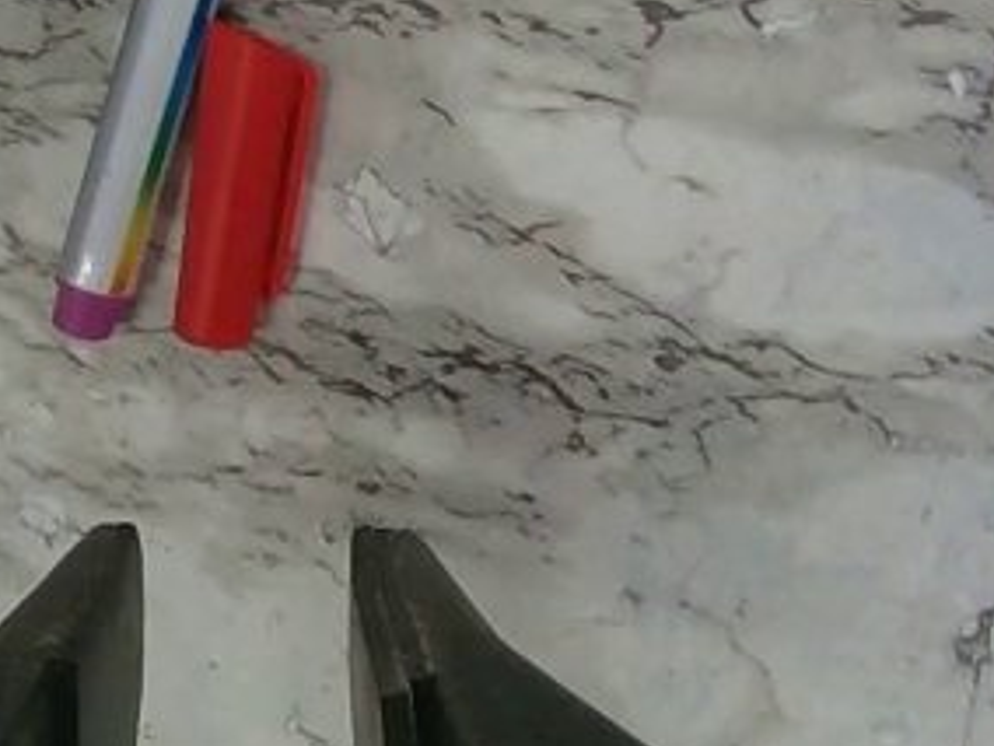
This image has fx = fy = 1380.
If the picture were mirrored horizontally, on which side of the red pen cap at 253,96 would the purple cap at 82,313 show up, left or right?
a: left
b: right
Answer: b
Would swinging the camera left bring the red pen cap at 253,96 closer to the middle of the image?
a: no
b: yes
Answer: b
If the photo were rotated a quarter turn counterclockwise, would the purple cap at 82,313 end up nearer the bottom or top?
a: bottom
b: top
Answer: a
